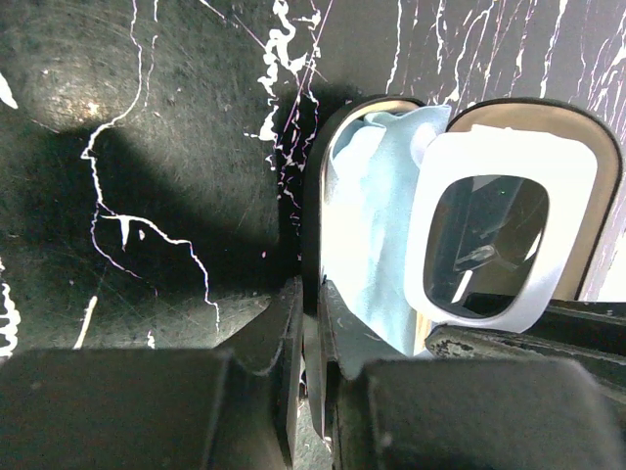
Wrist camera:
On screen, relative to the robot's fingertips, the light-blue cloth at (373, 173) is higher.
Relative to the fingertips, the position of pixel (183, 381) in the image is lower.
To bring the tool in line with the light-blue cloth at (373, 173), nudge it right.
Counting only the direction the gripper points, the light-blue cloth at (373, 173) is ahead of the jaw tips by 0.5 inches.
